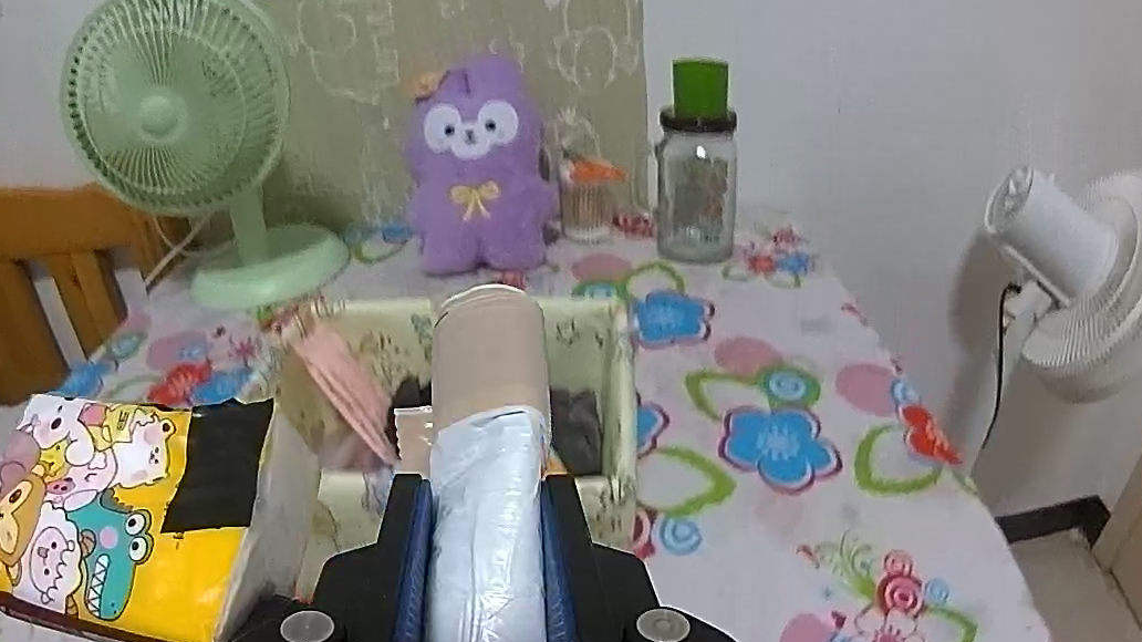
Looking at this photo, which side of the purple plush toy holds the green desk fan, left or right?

left

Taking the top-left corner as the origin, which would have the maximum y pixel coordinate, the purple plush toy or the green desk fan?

the purple plush toy

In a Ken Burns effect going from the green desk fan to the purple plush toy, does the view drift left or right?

right

